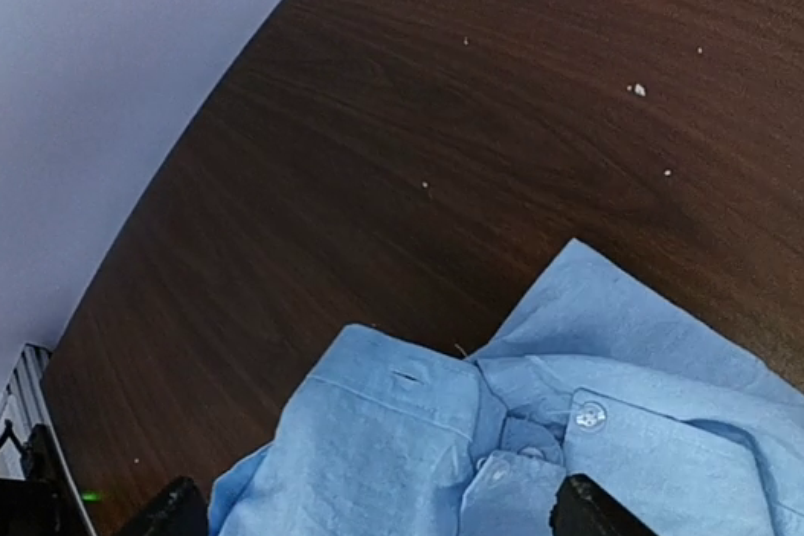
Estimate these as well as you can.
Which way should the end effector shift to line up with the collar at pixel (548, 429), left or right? right
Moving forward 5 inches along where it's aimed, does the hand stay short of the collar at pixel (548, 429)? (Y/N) N
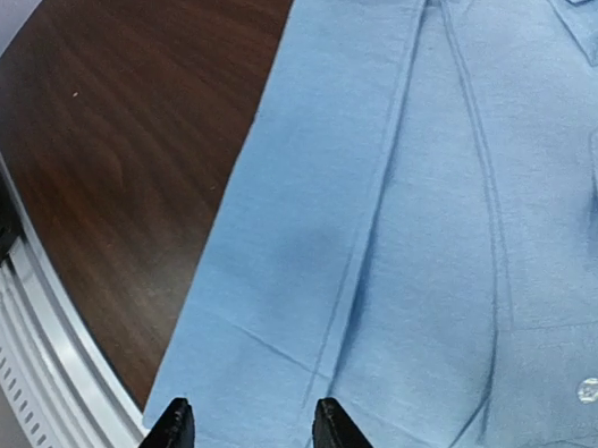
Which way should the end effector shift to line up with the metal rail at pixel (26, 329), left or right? left
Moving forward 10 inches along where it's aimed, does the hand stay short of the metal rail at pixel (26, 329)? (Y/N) N
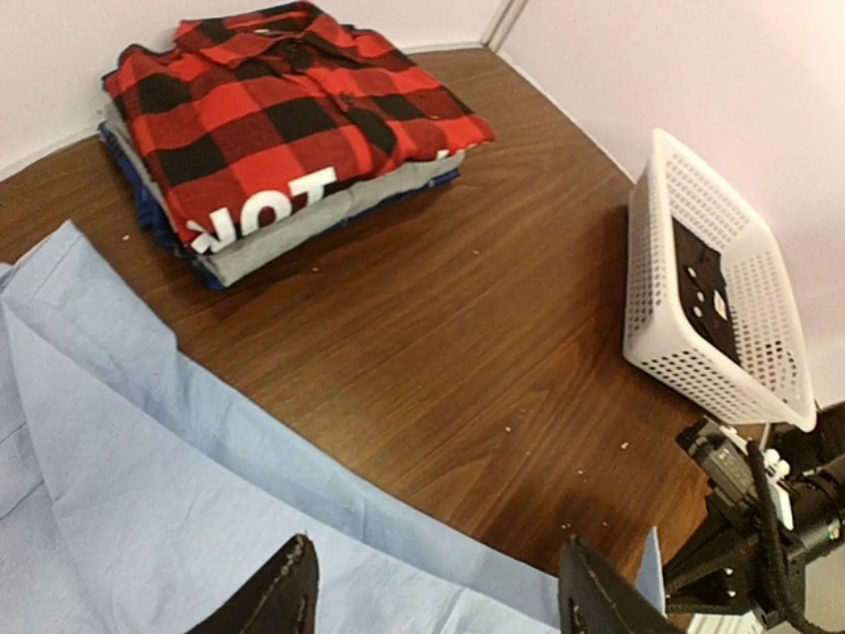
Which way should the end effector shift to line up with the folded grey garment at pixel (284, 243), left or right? left
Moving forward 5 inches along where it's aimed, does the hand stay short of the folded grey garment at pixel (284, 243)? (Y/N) Y
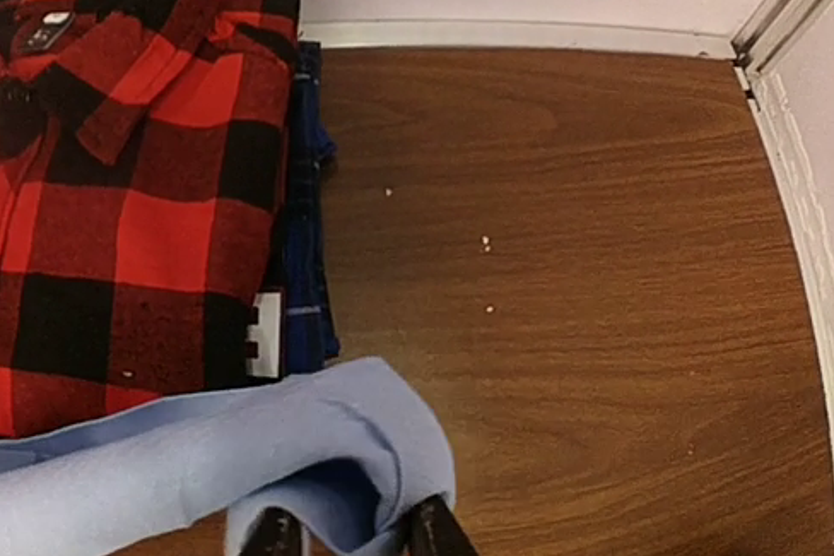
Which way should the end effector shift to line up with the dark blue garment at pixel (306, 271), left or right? left
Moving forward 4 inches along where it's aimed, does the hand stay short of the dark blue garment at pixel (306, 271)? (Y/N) Y
